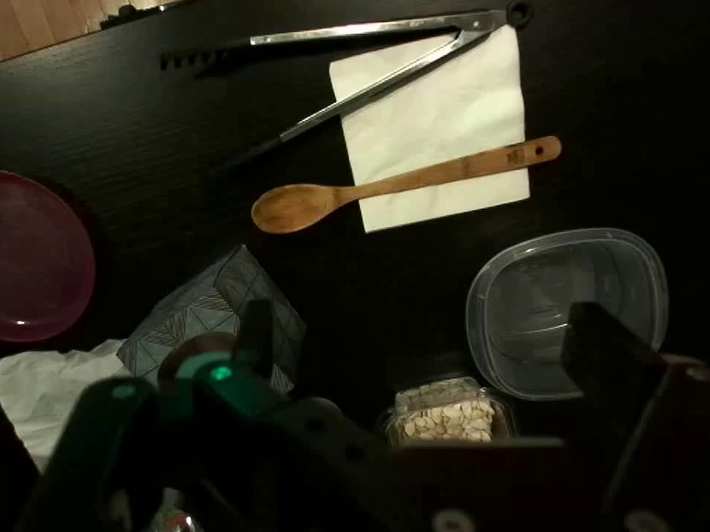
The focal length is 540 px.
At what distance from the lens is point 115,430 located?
0.306 feet

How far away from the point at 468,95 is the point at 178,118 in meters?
0.28

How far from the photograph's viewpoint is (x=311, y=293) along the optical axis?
57.5cm

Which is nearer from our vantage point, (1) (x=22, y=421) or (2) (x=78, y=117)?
(2) (x=78, y=117)

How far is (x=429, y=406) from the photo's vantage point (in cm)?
57.6

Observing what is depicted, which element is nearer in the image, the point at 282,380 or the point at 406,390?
the point at 282,380

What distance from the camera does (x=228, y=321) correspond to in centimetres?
44.1

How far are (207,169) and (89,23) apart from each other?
1.08m

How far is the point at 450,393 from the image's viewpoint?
0.58 metres

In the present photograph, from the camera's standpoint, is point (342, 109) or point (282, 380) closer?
point (282, 380)

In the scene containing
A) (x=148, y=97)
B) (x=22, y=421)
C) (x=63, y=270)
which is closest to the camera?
(x=148, y=97)

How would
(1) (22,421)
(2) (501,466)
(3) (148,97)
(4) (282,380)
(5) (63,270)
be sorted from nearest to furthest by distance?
(2) (501,466) → (4) (282,380) → (3) (148,97) → (5) (63,270) → (1) (22,421)

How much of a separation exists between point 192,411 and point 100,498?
0.103ft

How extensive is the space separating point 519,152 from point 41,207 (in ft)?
1.58

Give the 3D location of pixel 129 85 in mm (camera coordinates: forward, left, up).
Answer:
(507, 216, 174)

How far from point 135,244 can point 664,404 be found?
0.54 metres

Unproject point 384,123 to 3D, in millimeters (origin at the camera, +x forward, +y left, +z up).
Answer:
(523, -28, 136)

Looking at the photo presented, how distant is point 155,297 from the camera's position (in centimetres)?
57.1

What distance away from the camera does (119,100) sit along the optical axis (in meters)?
0.51

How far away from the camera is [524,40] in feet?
1.66

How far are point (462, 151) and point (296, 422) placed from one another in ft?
1.56

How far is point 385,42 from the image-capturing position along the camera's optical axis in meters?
0.50

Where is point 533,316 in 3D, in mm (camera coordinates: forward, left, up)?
(580, -184, -53)
